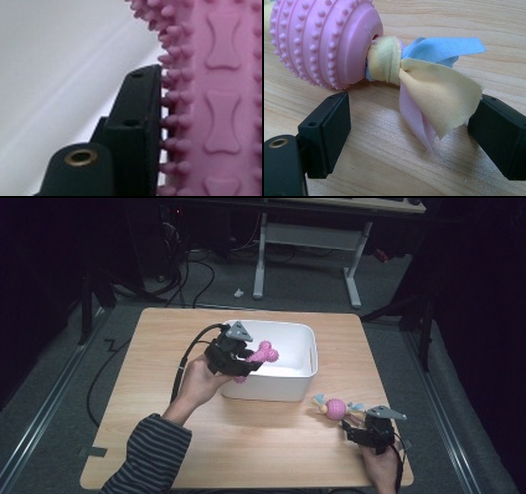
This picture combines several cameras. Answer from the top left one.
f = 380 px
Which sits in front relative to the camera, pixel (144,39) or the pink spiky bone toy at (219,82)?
The closer one is the pink spiky bone toy at (219,82).
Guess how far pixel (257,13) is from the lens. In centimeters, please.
I'd estimate 8.5 centimeters.
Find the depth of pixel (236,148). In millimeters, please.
I'd estimate 77 millimeters.
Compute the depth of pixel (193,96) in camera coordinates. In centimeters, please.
8.1 centimeters or so.
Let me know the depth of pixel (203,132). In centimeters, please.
I'd say 7.9 centimeters.
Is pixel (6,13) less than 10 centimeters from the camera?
No.
